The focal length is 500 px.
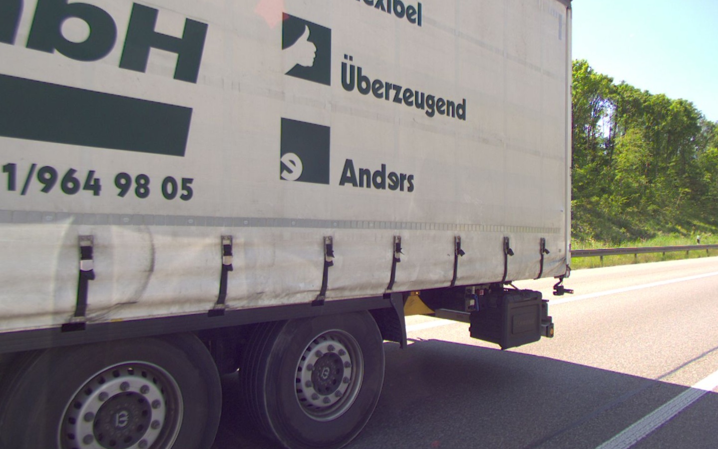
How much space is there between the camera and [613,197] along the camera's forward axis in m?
71.9

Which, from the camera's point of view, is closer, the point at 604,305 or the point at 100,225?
the point at 100,225

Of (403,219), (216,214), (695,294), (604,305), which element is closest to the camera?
(216,214)

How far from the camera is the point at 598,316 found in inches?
341

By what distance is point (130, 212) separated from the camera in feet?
7.63

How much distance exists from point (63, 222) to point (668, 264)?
2429 centimetres

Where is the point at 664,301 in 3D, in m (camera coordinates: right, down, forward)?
(6.38, 1.55, 10.42)

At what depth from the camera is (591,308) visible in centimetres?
950

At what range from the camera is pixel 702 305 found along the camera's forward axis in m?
9.94

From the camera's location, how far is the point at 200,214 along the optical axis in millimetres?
2883

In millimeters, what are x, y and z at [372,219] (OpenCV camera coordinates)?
(89, -36, 3295)

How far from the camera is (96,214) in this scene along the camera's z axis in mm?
2215

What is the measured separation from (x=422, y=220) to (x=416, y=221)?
0.34 ft

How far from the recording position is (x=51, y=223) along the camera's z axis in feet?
7.24

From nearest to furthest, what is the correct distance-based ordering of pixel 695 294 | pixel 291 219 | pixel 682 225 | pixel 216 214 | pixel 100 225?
1. pixel 100 225
2. pixel 216 214
3. pixel 291 219
4. pixel 695 294
5. pixel 682 225

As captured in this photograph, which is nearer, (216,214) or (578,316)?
(216,214)

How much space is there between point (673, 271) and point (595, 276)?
415 centimetres

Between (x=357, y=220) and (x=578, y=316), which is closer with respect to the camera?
(x=357, y=220)

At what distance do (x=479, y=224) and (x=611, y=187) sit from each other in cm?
8370

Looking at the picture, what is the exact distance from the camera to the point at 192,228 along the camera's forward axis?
110 inches

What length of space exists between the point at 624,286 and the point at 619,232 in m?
47.0

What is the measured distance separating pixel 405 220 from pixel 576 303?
801cm

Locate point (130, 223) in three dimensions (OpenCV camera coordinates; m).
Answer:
(-1.11, -0.01, 2.39)
